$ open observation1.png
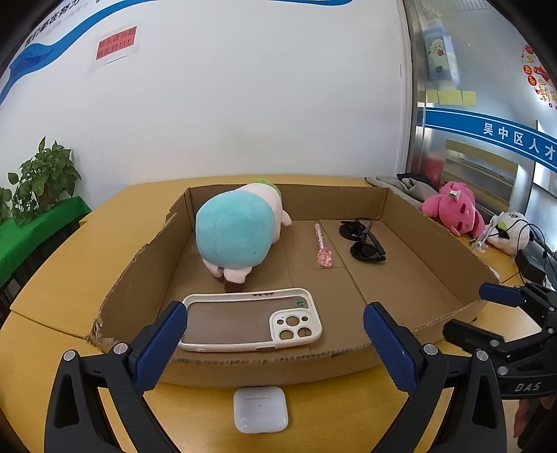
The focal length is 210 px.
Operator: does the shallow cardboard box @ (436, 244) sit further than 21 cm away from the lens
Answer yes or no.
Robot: Yes.
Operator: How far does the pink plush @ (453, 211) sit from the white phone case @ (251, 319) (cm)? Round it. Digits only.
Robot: 59
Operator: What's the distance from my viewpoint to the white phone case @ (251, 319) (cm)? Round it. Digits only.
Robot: 23
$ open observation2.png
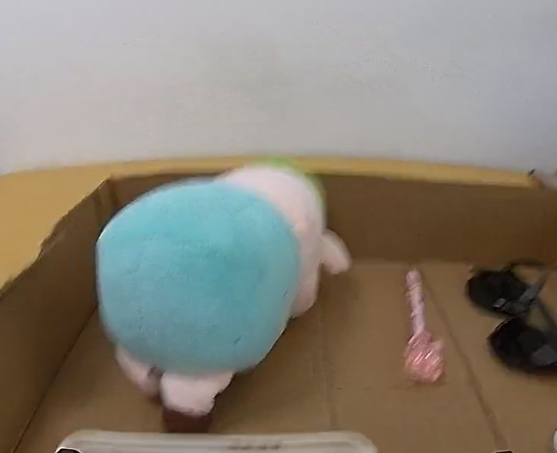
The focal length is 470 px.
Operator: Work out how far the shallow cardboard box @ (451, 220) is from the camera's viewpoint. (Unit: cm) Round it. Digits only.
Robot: 41
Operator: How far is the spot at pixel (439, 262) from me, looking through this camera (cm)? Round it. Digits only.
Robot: 42
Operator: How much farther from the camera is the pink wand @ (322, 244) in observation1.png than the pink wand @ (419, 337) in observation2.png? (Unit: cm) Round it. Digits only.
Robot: 7
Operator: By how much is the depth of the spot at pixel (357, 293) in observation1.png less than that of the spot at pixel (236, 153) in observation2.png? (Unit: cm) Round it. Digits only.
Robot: 63
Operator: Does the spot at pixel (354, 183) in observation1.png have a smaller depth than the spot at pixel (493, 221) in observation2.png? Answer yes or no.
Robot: No.
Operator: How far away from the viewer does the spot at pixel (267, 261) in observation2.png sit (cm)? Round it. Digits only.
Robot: 24
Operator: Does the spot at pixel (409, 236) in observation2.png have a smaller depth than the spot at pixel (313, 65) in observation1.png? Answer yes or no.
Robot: Yes.
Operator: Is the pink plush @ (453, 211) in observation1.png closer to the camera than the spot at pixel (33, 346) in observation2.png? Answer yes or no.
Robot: No.
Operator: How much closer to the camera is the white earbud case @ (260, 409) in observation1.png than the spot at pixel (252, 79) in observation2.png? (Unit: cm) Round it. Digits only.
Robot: 73
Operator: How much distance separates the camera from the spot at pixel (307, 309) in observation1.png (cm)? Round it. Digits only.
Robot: 24
